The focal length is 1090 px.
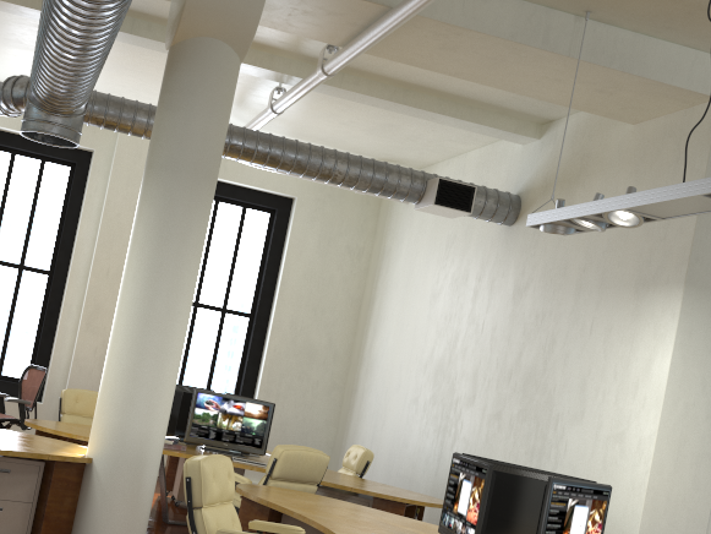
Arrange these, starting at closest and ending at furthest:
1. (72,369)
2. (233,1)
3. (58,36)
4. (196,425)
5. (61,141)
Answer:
(58,36) < (233,1) < (61,141) < (196,425) < (72,369)

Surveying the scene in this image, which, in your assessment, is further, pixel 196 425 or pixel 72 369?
pixel 72 369

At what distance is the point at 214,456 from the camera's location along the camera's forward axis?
610 centimetres

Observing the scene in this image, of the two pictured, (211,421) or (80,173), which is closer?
(211,421)

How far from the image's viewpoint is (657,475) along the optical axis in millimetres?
8087

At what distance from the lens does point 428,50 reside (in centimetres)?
836

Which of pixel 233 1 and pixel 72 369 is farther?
pixel 72 369

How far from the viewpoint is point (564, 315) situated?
9697 mm

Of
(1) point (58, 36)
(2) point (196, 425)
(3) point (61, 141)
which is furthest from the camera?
(2) point (196, 425)

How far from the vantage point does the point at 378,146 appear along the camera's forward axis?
13.0 metres

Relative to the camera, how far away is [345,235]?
14727mm

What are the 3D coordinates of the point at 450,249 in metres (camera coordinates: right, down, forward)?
(1.03, -0.19, 12.34)

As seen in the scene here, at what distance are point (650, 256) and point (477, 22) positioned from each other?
232 centimetres

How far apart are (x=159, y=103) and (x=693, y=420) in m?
4.45

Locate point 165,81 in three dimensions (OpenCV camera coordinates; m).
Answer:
(-1.32, -1.29, 7.52)

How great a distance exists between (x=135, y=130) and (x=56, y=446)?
3.46m

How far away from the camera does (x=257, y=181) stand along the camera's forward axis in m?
14.4

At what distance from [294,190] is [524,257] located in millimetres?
4647

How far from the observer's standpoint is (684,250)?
833 centimetres

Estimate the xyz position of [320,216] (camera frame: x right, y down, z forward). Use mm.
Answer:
(-492, -672, 14617)

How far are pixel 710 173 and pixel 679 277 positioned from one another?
777mm

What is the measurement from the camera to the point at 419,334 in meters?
12.6

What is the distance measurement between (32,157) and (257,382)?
13.7 ft
